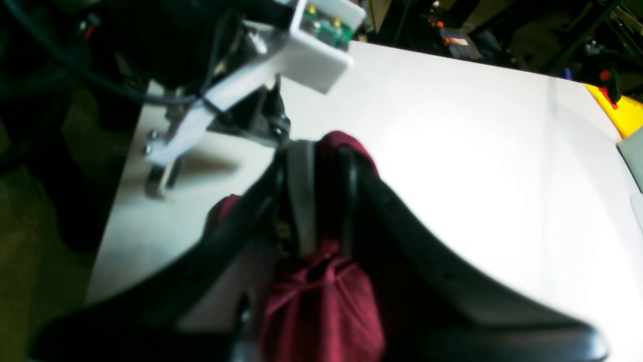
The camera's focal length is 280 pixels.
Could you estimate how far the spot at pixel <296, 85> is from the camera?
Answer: Its depth is about 36.7 cm.
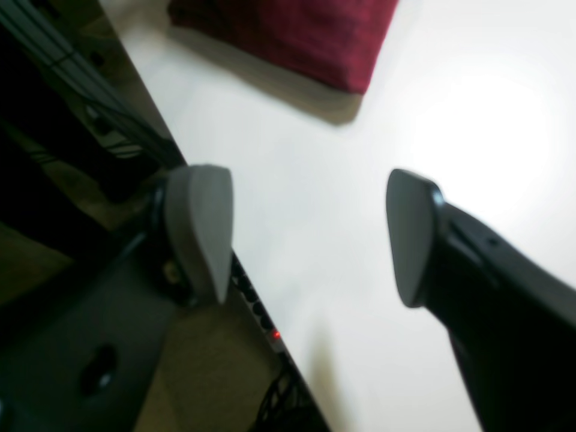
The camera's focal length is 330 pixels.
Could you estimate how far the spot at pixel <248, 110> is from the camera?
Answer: Its depth is about 23.1 cm.
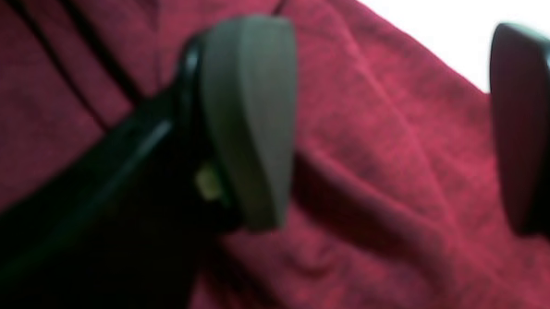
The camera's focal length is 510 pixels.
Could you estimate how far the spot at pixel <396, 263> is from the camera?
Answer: Its depth is about 18.7 cm.
